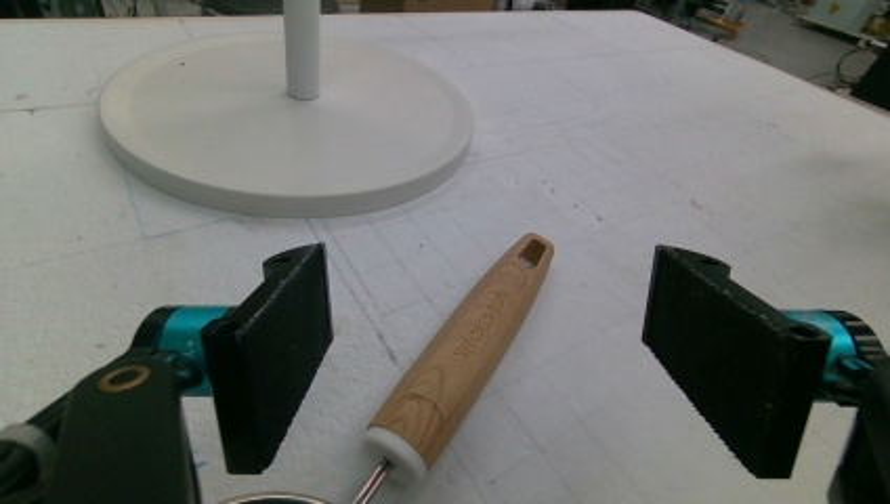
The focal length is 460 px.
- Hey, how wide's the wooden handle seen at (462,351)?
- Something like 2.2 cm.
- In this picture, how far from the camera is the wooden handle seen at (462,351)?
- Depth: 15.0 cm.
